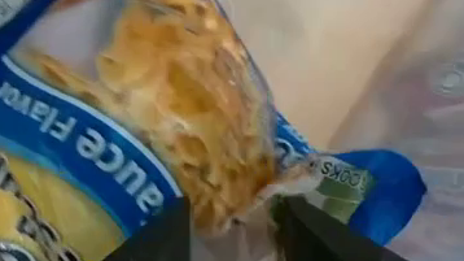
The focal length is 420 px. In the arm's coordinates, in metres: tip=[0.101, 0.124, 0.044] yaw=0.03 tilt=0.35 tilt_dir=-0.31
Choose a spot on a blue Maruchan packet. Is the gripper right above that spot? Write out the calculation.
Blue Maruchan packet: at (99, 116)
Spot straight below the gripper: (242, 211)
Gap right in the image ~ -0.032 m
Gap up in the image ~ 0.025 m
Image right, in the arm's axes = (cos(yaw), sin(yaw)) = (cos(0.03), sin(0.03)) = (1.000, 0.030)
Image up, in the arm's axes = (-sin(yaw), cos(yaw)) = (-0.030, 1.000)
Move = gap right * image right + gap up * image up = -0.032 * (1.000, 0.030) + 0.025 * (-0.030, 1.000) = (-0.033, 0.024) m
New position = tip + move = (0.101, 0.124) + (-0.033, 0.024) = (0.068, 0.148) m
Length of the move = sqrt((-0.033)**2 + 0.024**2) = 0.041 m
Lined up (within 0.02 m)? 0.041 >= 0.02, so no
